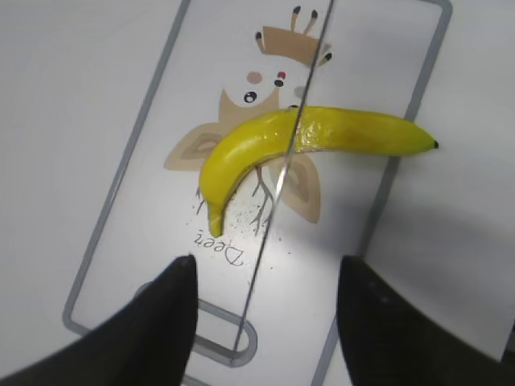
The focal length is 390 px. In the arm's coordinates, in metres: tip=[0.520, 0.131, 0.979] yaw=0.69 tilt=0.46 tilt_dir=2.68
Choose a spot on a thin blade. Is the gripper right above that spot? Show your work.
Thin blade: pixel (279, 185)
Spot straight below the gripper: (312, 237)
Offset right in the image ~ -0.027 m
Offset up in the image ~ 0.042 m
Image right, in the arm's axes = (cos(yaw), sin(yaw)) = (cos(0.69), sin(0.69)) = (0.771, 0.637)
Image up, in the arm's axes = (-sin(yaw), cos(yaw)) = (-0.637, 0.771)
Move = offset right * image right + offset up * image up = -0.027 * (0.771, 0.637) + 0.042 * (-0.637, 0.771) = (-0.048, 0.015) m
New position = tip + move = (0.520, 0.131) + (-0.048, 0.015) = (0.472, 0.146) m
Length of the move = sqrt((-0.048)**2 + 0.015**2) = 0.050 m
Lined up (within 0.02 m)? 0.050 >= 0.02, so no
